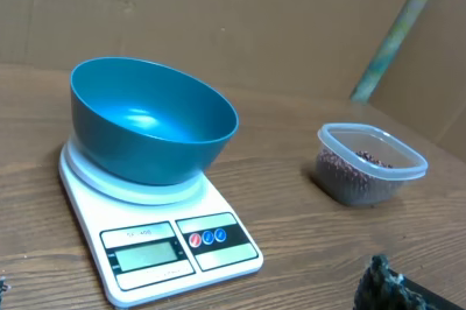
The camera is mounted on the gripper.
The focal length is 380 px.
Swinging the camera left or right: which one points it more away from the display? right
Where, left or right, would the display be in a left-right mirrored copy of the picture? right
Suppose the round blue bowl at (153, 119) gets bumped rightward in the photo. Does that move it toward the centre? yes
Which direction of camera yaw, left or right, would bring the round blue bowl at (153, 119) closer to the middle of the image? left
